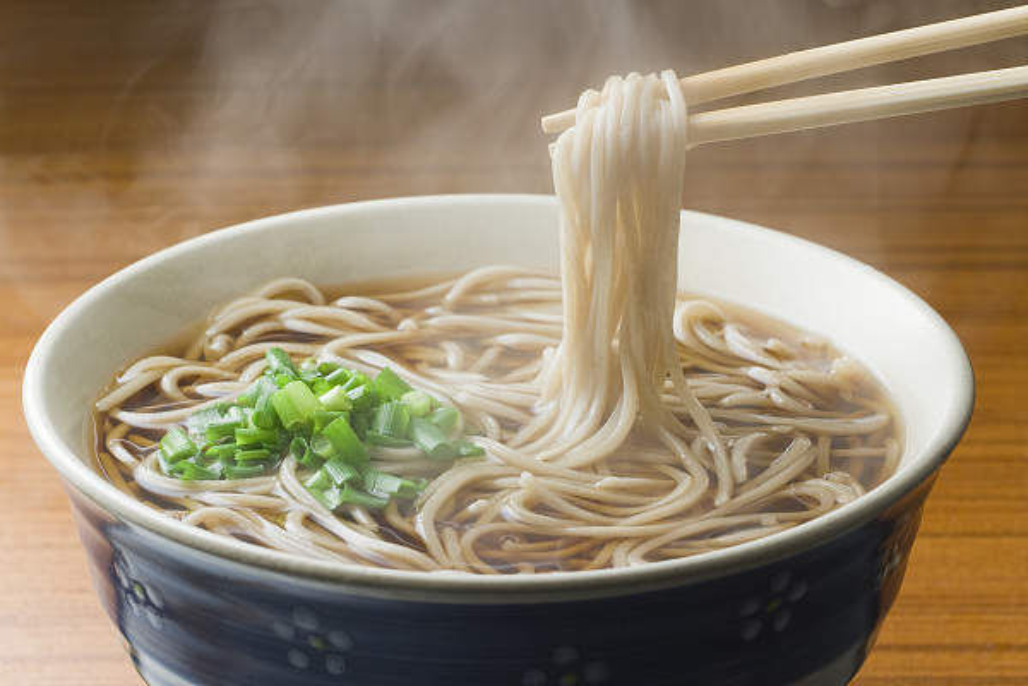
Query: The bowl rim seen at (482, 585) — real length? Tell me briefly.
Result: I make the bowl rim seen at (482, 585) about 14.4 cm.
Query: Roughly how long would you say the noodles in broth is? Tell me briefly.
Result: It measures roughly 15.9 cm.
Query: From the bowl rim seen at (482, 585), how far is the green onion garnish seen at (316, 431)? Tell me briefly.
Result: Somewhere around 9.6 cm.
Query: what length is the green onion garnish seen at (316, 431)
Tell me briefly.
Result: My estimate is 6.4 cm.
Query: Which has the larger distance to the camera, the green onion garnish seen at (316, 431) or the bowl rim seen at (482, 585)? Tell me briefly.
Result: That would be the green onion garnish.
